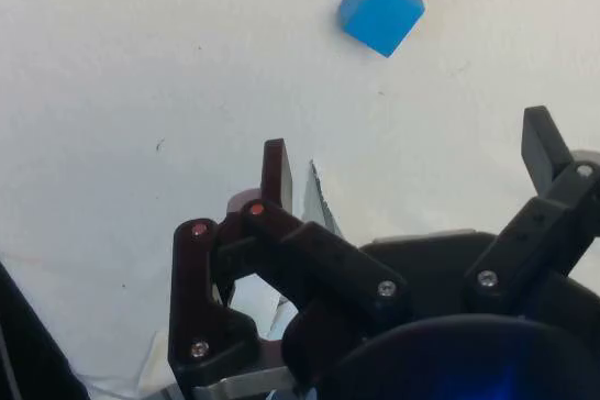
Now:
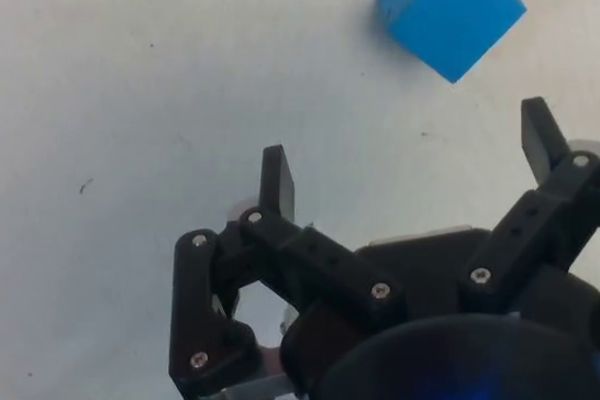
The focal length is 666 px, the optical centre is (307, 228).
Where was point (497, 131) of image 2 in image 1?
[427, 88]
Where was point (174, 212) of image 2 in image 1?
[218, 160]
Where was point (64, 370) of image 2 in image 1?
[147, 284]
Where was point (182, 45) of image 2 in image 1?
[218, 47]
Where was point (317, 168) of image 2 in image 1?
[310, 123]
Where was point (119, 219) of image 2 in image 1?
[181, 167]
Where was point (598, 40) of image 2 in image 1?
[483, 24]
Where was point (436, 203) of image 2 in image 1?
[394, 142]
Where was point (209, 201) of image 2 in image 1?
[241, 151]
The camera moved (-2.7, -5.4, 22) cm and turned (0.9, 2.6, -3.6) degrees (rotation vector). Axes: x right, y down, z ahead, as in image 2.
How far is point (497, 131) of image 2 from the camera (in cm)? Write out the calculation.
Same point in image 1: (427, 88)
Lens distortion: small
With the camera's turn undone = (427, 88) rotated by (-0.9, -2.6, 3.6) degrees = (404, 107)
Parallax in x = 404 - 497 = -93 px
Pixels from centre = 404 - 307 = 97 px
Depth = (focal length × move right - pixels from centre × move ahead) / parallax = (666 × (-2.7) - 97 × 22) / (-93) = (-1798.2 - 2134) / (-93) = -3932.2 / (-93) = 42.3 cm
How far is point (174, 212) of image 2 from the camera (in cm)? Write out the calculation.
Same point in image 1: (218, 160)
Lens distortion: small
With the camera's turn undone = (218, 160) rotated by (-0.9, -2.6, 3.6) degrees = (191, 164)
Parallax in y = 164 - 212 = -48 px
Pixels from centre = 164 - 228 = -64 px
Depth = (focal length × move down - pixels from centre × move ahead) / parallax = (666 × (-5.4) - (-64) × 22) / (-48) = (-3596.4 - (-1408)) / (-48) = -2188.4 / (-48) = 45.6 cm
